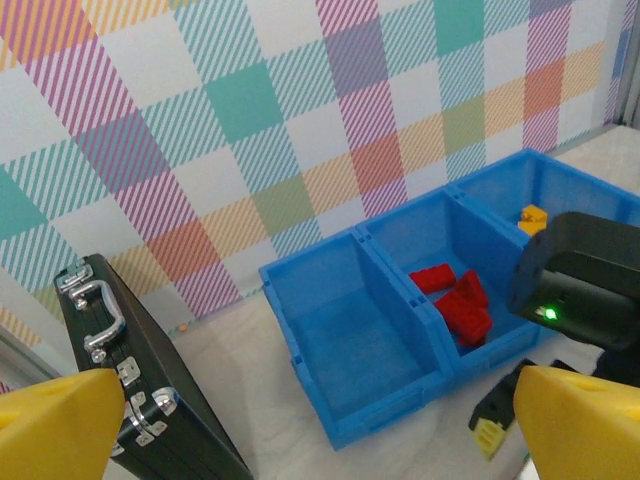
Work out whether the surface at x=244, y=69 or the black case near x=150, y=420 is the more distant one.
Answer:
The surface at x=244, y=69
